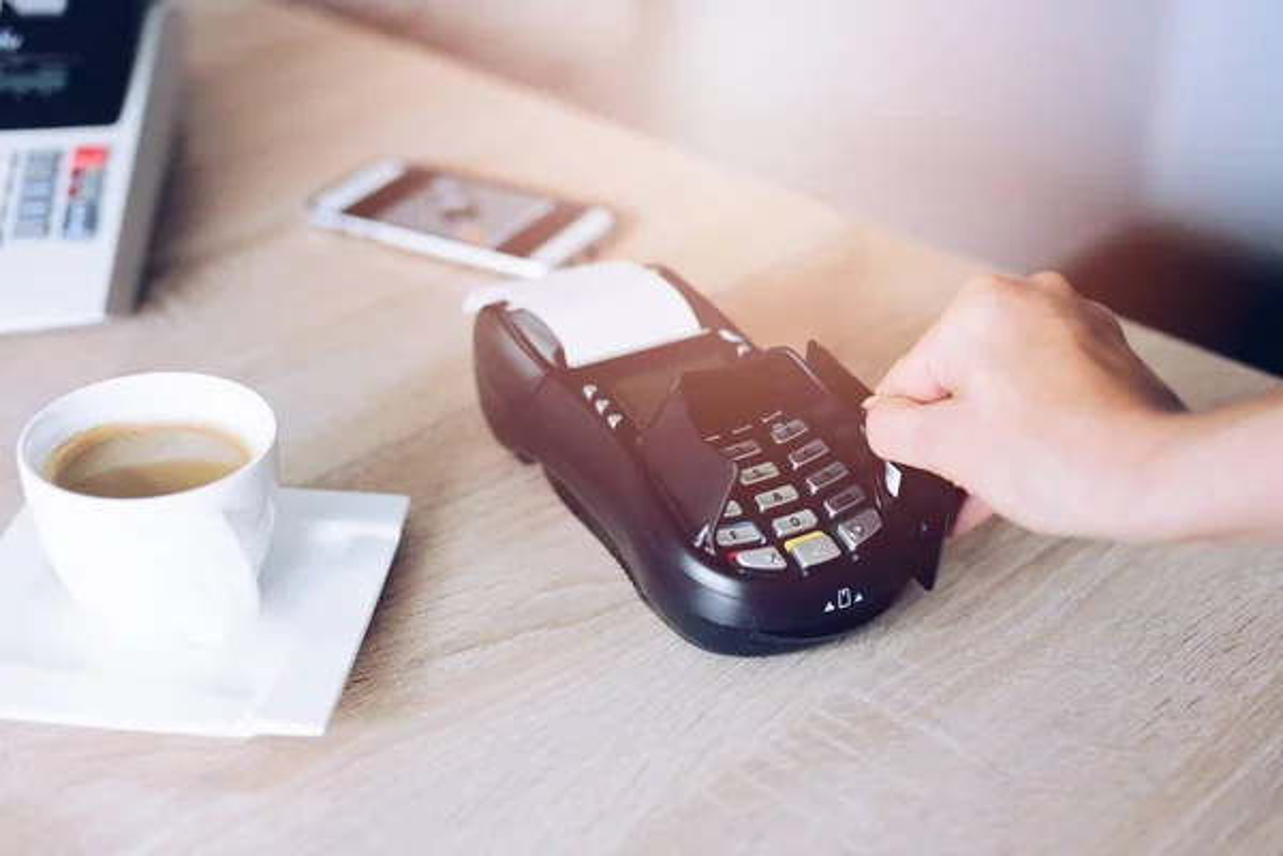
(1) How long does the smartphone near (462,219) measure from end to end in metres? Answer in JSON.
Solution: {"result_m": 0.128}
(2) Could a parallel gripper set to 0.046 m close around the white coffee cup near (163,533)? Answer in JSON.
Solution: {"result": false}
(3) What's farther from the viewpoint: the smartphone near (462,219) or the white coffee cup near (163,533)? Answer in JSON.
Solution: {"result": "smartphone"}
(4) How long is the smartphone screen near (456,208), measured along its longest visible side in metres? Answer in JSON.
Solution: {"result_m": 0.100}
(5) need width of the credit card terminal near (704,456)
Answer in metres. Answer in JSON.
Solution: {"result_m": 0.095}
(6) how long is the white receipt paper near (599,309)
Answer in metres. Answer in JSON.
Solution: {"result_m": 0.083}
